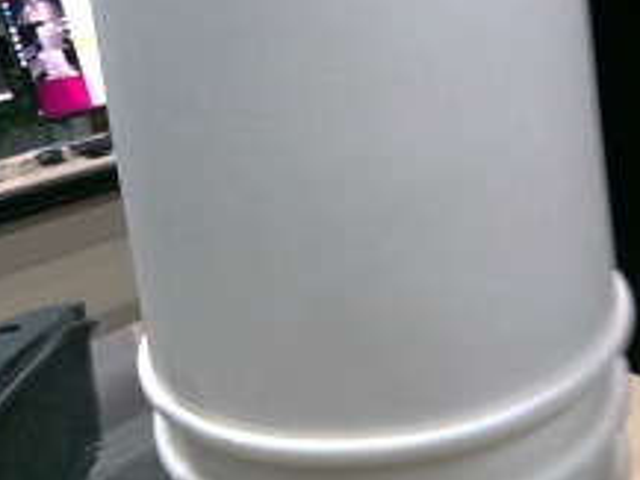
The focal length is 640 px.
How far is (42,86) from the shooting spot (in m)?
1.832

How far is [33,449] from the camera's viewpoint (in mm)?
73

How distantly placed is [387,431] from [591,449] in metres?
0.038

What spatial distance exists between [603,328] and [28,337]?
2.98 inches

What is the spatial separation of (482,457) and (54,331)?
0.056 metres

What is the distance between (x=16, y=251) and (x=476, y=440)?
1.599m

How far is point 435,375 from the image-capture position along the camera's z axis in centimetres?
7.4

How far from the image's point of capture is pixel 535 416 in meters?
0.081

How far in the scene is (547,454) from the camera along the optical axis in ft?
0.278

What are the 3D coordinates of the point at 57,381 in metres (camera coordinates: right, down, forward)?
(-0.031, 0.017, 0.078)

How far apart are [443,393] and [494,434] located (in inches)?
0.40

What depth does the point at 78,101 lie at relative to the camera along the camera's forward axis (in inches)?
74.02

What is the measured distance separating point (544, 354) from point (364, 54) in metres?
0.048

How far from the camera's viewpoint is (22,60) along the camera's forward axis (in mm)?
1798

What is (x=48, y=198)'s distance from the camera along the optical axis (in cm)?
113.8

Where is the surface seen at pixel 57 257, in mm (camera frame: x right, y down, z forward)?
(-629, 44, 1575)

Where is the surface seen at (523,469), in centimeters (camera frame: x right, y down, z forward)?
(2.8, 3.1, 8.4)

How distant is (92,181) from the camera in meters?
1.257
